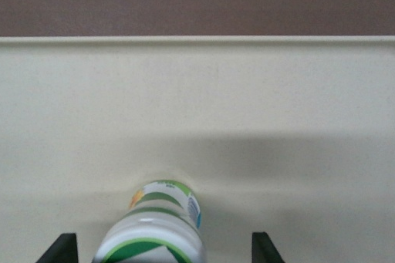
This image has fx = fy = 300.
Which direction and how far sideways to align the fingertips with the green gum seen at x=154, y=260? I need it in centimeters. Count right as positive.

-0.4

